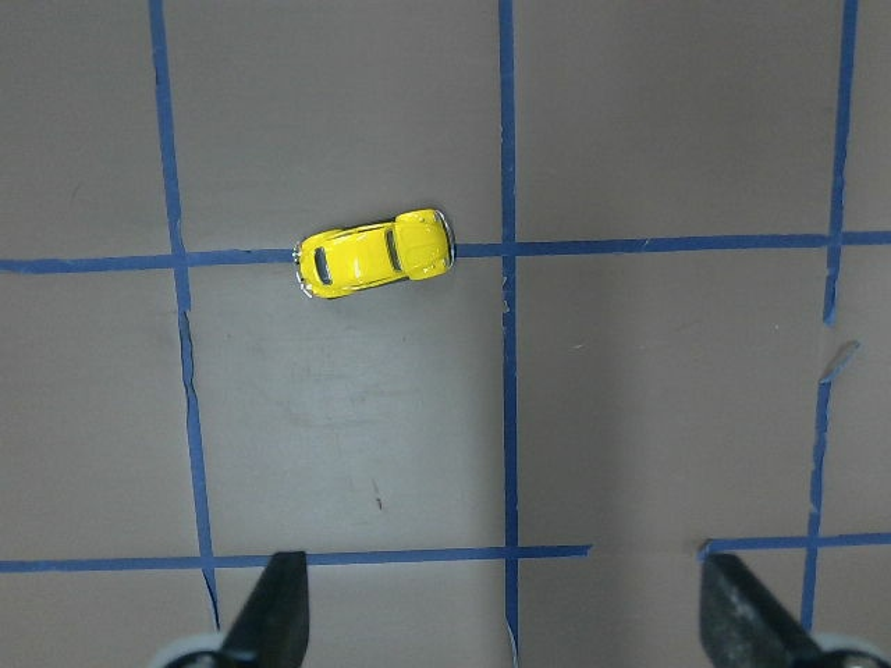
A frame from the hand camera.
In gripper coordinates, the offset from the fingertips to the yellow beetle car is 8.9 centimeters left, 7.7 centimeters up and 30.3 centimeters forward.
